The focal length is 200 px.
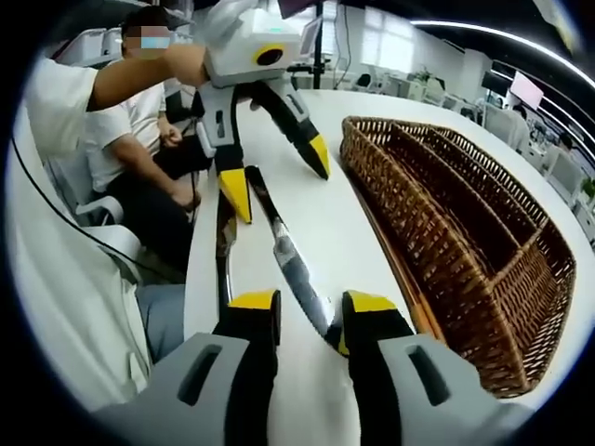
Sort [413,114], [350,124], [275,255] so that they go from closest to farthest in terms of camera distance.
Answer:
1. [275,255]
2. [350,124]
3. [413,114]

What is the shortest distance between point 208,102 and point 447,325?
269 millimetres

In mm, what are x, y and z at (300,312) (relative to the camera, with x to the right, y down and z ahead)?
(-4, 71, 123)

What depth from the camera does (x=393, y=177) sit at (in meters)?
0.17

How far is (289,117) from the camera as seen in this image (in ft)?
0.61

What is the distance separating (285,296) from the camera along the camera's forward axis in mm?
132

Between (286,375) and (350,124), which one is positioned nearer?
(286,375)

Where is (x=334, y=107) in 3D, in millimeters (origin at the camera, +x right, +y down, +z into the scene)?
(80, -295, 504)

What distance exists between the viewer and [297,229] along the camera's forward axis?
17.8cm

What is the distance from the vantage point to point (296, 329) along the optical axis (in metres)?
0.11

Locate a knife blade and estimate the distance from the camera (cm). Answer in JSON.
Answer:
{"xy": [296, 269], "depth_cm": 14.8}

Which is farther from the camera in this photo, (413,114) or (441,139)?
(413,114)

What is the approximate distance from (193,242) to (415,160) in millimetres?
287

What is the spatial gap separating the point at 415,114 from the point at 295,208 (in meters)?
0.63

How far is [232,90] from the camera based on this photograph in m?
0.15

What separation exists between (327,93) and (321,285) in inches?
28.94

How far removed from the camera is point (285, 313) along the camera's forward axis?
122 mm

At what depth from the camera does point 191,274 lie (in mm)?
135
